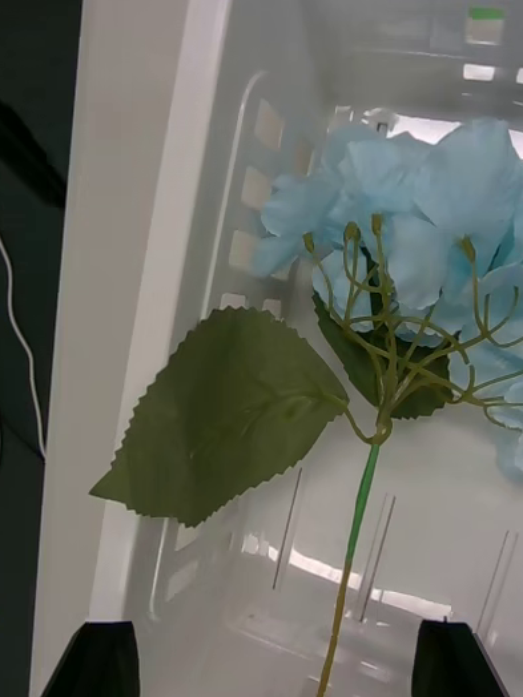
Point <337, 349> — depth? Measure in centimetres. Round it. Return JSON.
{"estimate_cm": 24}

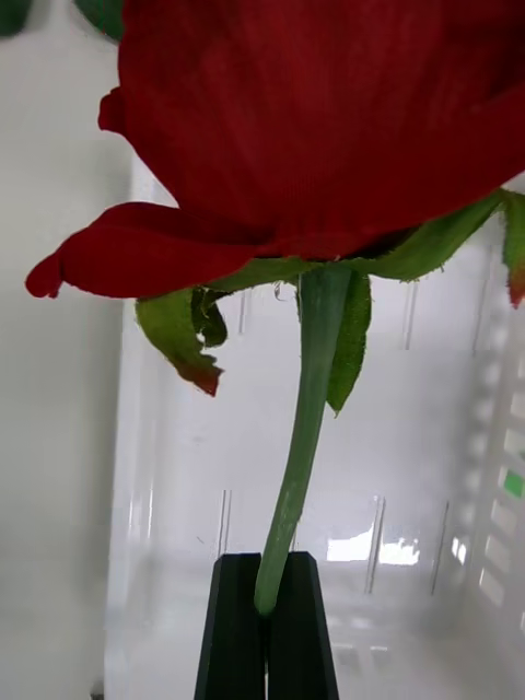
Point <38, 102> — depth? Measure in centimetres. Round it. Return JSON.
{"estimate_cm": 26}

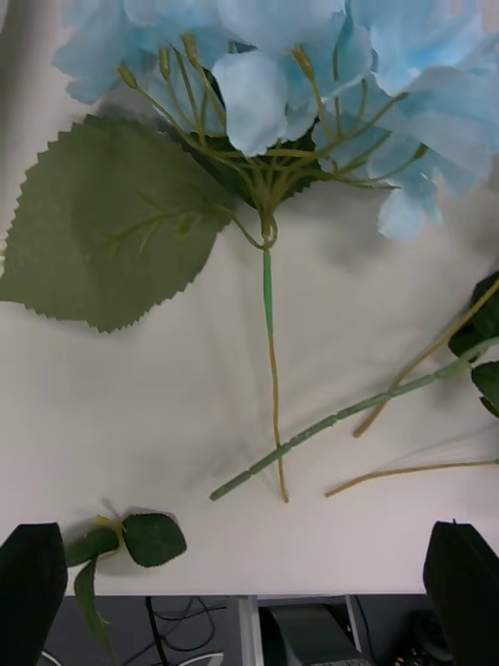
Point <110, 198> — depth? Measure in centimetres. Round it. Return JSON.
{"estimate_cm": 18}

